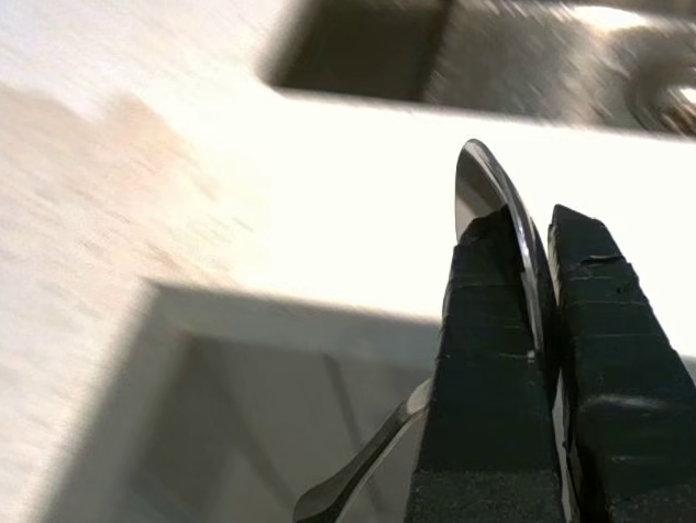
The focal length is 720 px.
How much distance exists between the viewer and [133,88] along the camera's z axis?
0.337m

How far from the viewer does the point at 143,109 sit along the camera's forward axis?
0.329 metres

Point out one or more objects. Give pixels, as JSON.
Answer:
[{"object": "recessed stainless steel sink", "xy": [614, 67]}]

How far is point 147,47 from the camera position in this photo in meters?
0.353

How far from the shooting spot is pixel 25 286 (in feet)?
0.928

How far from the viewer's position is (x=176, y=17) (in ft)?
1.202
